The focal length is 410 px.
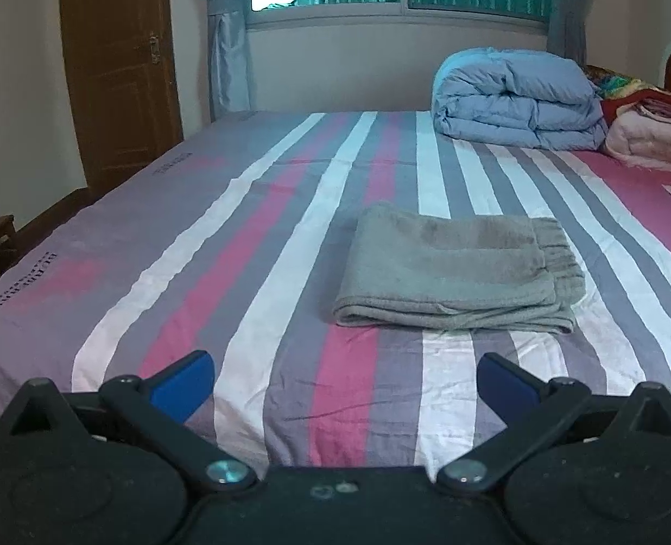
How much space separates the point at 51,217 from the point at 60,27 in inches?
46.82

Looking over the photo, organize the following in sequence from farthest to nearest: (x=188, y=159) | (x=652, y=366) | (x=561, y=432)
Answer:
1. (x=188, y=159)
2. (x=652, y=366)
3. (x=561, y=432)

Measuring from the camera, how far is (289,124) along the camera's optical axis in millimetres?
1274

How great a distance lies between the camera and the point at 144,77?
1845 mm

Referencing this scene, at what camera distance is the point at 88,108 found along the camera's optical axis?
198.3 cm

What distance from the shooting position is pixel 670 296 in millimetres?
442

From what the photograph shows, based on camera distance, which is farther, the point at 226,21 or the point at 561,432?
the point at 226,21

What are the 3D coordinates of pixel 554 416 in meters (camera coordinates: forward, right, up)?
(0.074, 0.047, -0.031)

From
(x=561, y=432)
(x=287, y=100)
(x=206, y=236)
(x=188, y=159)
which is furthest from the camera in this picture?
(x=287, y=100)

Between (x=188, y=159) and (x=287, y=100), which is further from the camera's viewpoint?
(x=287, y=100)

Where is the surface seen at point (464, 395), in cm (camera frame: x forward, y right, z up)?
(35.5, 12.0, -11.6)

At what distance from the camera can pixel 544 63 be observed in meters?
0.94

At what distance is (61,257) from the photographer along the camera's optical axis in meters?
0.61

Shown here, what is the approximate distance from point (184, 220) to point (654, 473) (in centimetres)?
75.2

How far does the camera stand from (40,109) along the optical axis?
1.76 meters

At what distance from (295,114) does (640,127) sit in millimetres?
1181

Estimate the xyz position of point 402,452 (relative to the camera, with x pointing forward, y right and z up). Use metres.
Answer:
(0.325, 0.057, -0.157)

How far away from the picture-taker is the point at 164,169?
0.98 metres

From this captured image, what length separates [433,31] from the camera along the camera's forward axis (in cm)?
158.9

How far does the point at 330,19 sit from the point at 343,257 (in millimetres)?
1604

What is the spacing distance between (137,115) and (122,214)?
158.5cm

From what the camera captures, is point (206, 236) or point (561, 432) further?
point (206, 236)

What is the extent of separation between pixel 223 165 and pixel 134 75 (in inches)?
57.86
